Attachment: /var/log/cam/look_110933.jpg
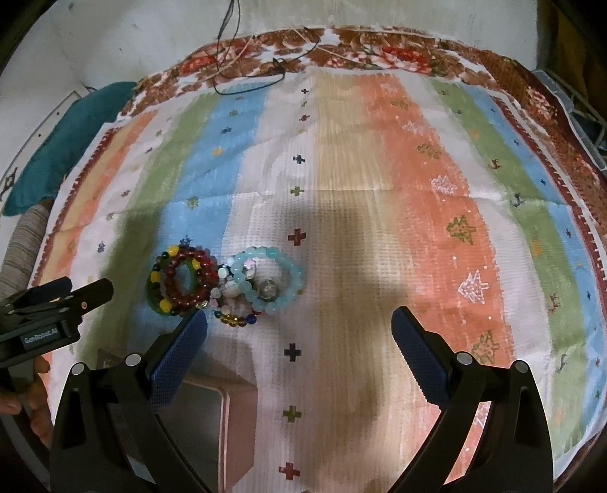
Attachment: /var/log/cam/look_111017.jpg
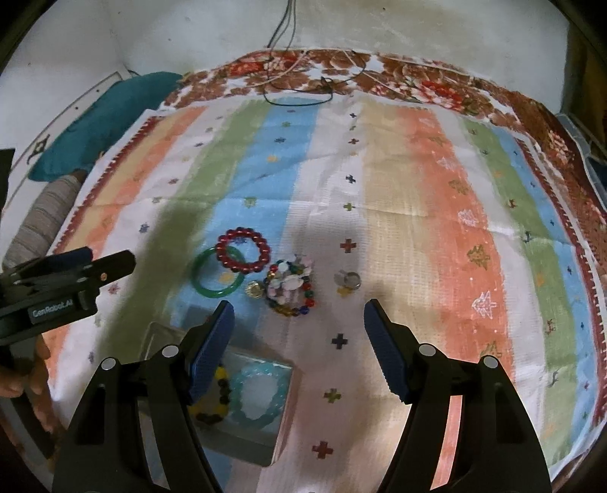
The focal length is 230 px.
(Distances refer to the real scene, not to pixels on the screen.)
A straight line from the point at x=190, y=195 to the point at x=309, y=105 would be three hundred sixty-one millimetres long.
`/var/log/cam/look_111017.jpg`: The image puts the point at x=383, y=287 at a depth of two hundred fifty millimetres.
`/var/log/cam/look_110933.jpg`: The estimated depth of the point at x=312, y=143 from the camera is three hundred nine millimetres.
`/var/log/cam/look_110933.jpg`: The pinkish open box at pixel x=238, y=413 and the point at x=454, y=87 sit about seven hundred thirty-two millimetres from each other.
